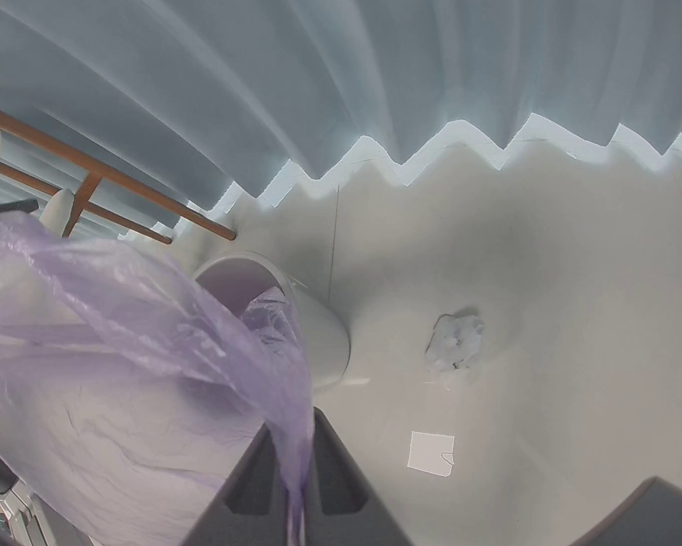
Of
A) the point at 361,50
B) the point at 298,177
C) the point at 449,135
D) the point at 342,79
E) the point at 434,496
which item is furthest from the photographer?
the point at 298,177

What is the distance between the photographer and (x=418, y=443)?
0.38 metres

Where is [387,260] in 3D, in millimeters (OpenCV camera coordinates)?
(90, -25, 506)

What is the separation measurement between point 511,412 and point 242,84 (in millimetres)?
655

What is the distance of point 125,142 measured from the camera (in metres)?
0.45

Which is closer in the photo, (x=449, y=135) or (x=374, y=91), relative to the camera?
(x=374, y=91)

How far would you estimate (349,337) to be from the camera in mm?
481

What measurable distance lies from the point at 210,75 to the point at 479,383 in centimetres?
72.4

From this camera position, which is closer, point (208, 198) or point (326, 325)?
point (326, 325)

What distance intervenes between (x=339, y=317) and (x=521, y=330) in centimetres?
32.1

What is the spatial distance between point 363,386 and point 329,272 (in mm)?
236

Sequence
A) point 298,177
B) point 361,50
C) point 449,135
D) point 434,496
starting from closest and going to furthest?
1. point 361,50
2. point 434,496
3. point 449,135
4. point 298,177

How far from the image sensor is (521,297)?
1.306 feet

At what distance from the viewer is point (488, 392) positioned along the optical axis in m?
0.37

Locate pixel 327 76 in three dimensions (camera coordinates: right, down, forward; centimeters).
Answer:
(-1.3, -36.5, 41.8)

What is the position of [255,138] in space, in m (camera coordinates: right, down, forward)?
(-0.190, -0.317, 0.547)

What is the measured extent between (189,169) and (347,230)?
471 mm

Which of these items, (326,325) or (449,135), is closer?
(326,325)

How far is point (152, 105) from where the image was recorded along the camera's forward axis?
346 mm

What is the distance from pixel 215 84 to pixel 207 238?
1.513 ft

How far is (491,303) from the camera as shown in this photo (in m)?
0.41

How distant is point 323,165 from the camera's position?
21.96 inches

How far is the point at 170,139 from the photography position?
1.723 feet
